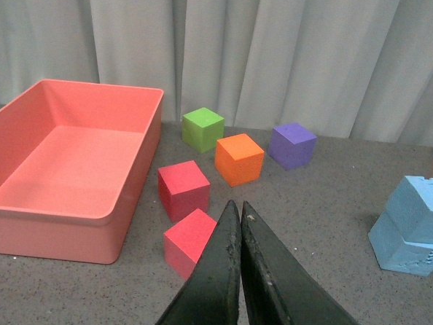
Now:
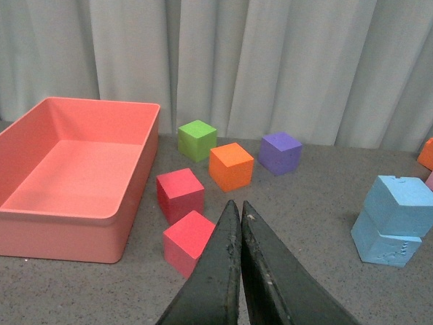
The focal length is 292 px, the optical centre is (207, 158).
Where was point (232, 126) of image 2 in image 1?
[240, 115]
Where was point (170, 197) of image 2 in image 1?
[172, 193]
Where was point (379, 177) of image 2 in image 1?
[406, 177]
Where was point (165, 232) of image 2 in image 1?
[165, 233]
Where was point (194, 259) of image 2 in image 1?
[195, 262]
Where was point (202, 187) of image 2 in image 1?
[207, 182]
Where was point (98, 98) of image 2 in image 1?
[98, 81]
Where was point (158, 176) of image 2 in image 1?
[160, 169]
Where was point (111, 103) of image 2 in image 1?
[112, 87]
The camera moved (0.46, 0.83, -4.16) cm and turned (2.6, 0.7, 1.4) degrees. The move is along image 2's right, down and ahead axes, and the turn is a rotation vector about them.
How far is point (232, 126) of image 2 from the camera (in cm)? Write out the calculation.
Match in image 1: (240, 115)
Lens distortion: small
Corrected for the turn = (240, 115) rotated by (-2.6, -0.7, -1.4) degrees = (235, 128)
Disparity in x = 235 - 232 = 3 px, too small to triangulate
Depth ≈ 69.7 cm
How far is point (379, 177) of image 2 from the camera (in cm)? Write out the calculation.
Match in image 1: (406, 177)
Lens distortion: small
Corrected for the turn = (406, 177) rotated by (-2.6, -0.7, -1.4) degrees = (402, 185)
Disparity in x = 402 - 379 = 23 px
Pixels from centre = 402 - 207 = 195 px
Depth = (focal length · move right - pixels from centre · move ahead) / disparity = (292 · 0.46 - 195 · (-4.16)) / 23 = (134.32 - (-811.2)) / 23 = 945.52 / 23 = 41.1 cm
